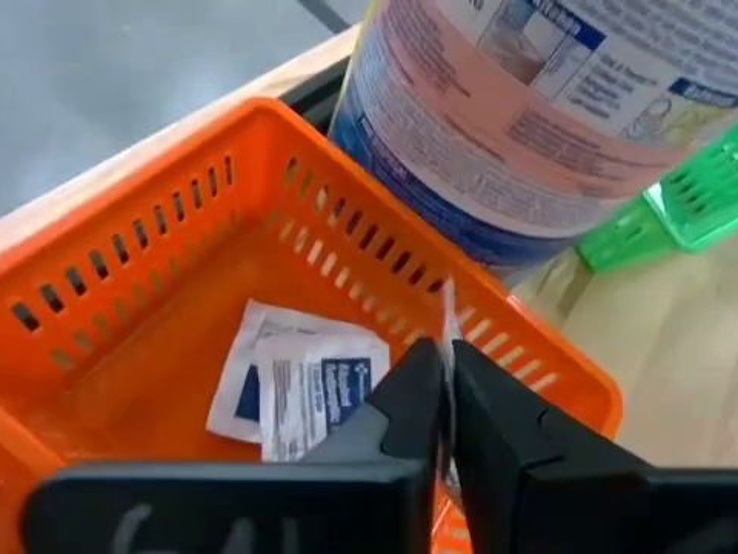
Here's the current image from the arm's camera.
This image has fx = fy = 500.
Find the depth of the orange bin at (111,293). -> around 0.147 m
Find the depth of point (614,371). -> around 0.218 m
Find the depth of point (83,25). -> around 1.230 m
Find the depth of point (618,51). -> around 0.097 m
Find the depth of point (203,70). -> around 1.278 m
